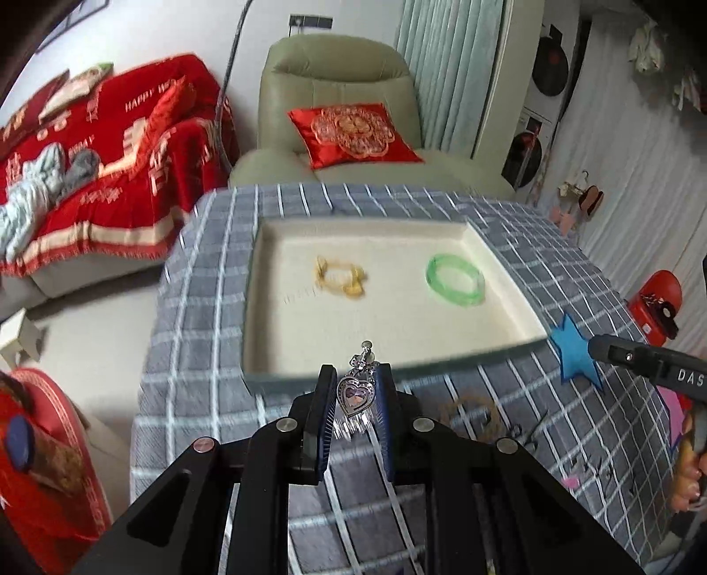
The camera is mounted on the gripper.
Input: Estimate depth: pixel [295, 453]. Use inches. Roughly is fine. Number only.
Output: 3
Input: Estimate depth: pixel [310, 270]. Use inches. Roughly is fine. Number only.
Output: 11
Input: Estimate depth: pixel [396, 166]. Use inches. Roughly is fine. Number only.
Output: 32
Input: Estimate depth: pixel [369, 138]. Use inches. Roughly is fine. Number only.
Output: 33
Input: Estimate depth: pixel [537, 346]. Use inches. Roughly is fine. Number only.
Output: 9
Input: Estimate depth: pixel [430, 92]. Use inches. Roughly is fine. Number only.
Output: 42
